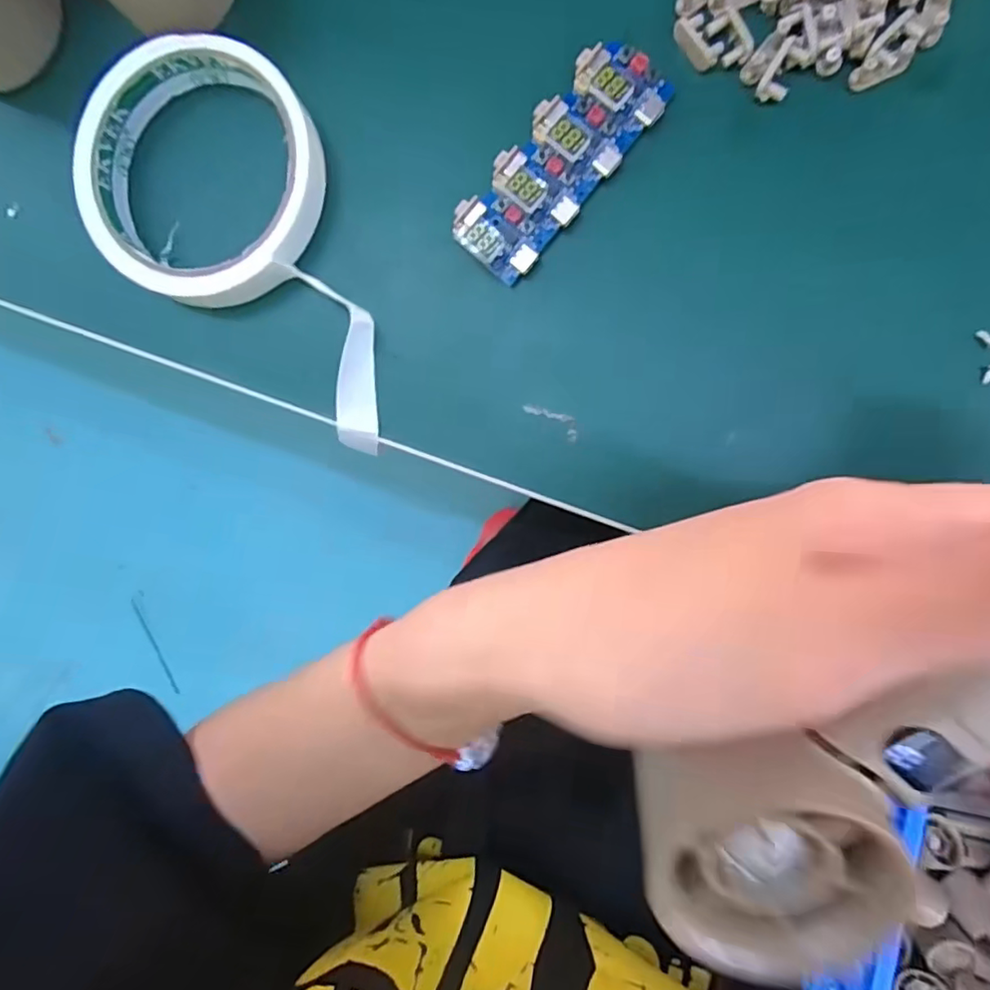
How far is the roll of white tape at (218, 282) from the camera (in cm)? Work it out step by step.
Edge pixels: (133, 49), (374, 452)
Physical size ≈ 17.7 cm
Size in pixels = √((374 - 133)² + (452 - 49)²) = 470 px
Focal length ≈ 580 px
Distance from the camera = focal length · physical size / size in pixels = 580 · 17.7 / 470 = 21.8 cm
